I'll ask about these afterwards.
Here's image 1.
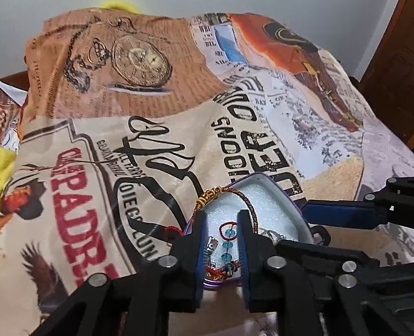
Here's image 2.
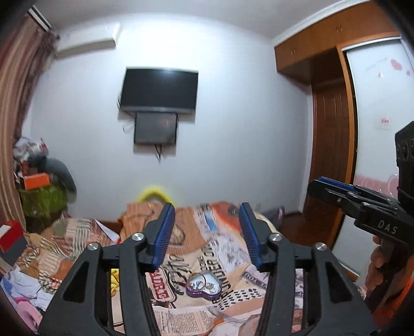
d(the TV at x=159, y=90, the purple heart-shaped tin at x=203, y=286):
147.2 centimeters
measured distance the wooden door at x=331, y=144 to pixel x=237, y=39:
180.0 centimeters
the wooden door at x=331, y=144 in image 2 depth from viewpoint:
158.1 centimeters
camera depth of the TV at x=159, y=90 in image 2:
130.6 centimeters
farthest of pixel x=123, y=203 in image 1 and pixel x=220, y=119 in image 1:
pixel x=220, y=119 in image 1
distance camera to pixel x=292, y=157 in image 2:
193.7 centimeters
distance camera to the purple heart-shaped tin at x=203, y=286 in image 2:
34.9 centimeters
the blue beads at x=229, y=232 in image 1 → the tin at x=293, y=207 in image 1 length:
5.5 centimeters
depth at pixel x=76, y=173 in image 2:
121.9 centimeters
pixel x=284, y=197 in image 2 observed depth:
200.6 centimeters
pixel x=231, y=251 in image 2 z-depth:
54.5 centimeters
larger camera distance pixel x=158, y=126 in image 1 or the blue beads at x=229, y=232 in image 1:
pixel x=158, y=126 in image 1
